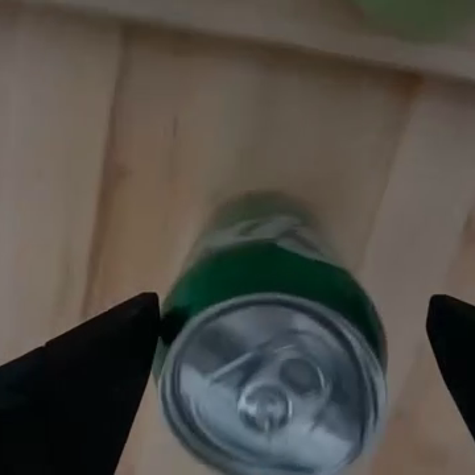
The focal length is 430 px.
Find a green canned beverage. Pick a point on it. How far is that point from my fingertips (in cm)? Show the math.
Where the fingertips would meet: pixel (298, 316), depth ~ 11.0 cm
Green canned beverage: pixel (269, 371), depth ~ 10.1 cm
Ahead = object depth - fingertip depth = 10.1 - 11.0 = -0.9 cm
Right of the fingertips ~ -0.7 cm
Down from the fingertips ~ 1.2 cm
Distance = sqrt(ahead**2 + right**2 + down**2) = sqrt((-0.9)**2 + (-0.7)**2 + 1.2**2) = 1.7 cm
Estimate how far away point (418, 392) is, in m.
0.245
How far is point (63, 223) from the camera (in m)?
0.217
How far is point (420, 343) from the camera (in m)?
0.237
